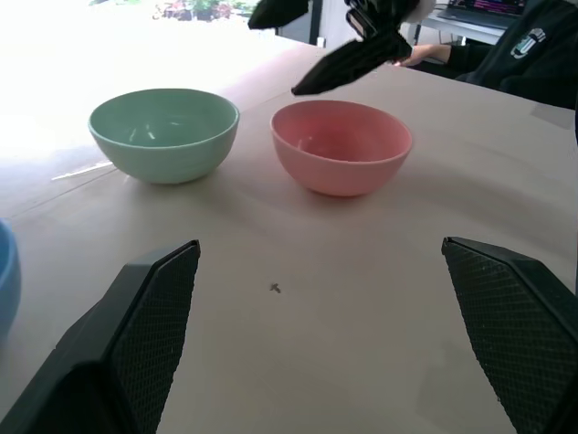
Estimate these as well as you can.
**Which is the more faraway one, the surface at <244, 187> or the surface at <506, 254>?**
the surface at <244, 187>

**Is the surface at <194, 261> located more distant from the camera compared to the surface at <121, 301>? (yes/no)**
yes

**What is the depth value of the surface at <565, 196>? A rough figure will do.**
36 centimeters

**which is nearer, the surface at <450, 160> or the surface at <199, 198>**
the surface at <199, 198>

